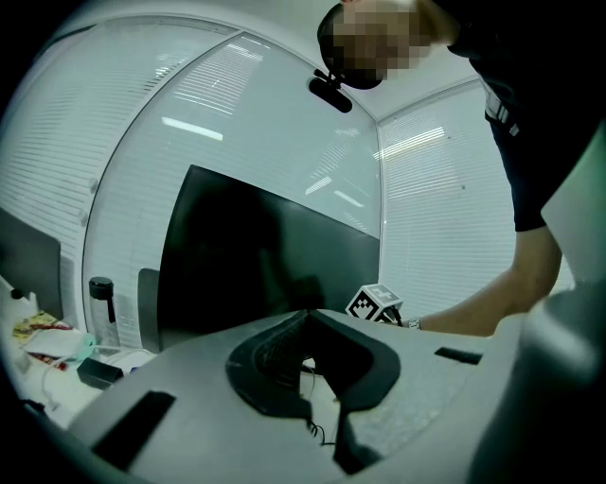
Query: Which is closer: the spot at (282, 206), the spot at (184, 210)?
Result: The spot at (184, 210).
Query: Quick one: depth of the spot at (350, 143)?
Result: 753 mm.
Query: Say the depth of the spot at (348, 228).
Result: 415 mm.
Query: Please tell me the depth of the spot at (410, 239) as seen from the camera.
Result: 720 mm.
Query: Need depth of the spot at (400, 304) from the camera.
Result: 230 mm.
